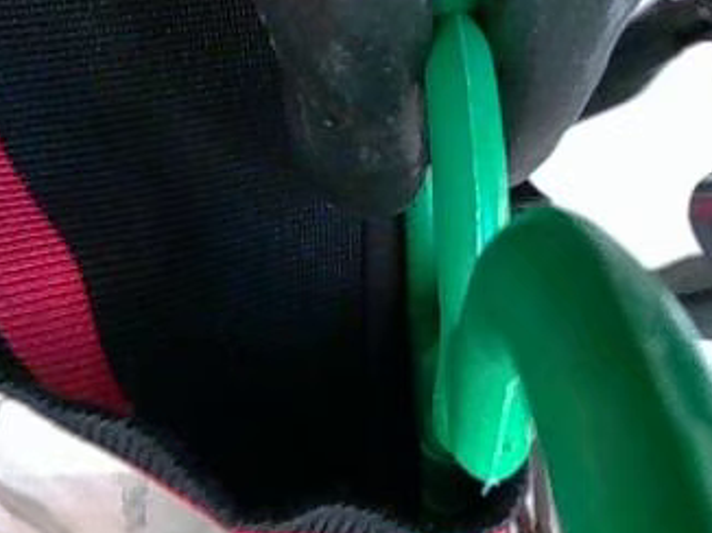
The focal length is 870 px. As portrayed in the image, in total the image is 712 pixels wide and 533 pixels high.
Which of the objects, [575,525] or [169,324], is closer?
[575,525]

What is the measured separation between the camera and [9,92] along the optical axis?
95mm

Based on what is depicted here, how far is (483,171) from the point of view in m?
0.063

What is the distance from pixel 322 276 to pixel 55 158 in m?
0.034

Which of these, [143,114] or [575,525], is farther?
[143,114]

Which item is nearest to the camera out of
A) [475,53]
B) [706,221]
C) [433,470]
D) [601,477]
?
[601,477]

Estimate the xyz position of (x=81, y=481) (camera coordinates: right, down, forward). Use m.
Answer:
(-0.445, 0.347, 1.431)

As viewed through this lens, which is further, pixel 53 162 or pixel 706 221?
pixel 706 221

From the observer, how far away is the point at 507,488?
0.307 feet

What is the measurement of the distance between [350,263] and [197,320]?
0.020 meters

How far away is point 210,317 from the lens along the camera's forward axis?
0.108 m

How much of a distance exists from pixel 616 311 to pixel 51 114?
71 mm

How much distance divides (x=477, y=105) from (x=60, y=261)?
0.057 metres

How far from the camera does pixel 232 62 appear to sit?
9.6 cm

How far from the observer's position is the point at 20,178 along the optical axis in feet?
0.320

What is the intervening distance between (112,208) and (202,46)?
0.022m

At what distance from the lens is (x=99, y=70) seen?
3.79 inches

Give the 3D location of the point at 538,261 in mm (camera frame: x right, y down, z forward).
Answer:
(11, 0, 53)

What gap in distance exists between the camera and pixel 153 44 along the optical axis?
0.314 ft

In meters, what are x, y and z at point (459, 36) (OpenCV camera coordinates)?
(0.008, -0.017, 0.064)

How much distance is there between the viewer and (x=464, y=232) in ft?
0.207

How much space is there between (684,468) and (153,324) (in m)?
0.075

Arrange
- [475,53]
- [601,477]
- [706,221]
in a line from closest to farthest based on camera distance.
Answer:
[601,477]
[475,53]
[706,221]
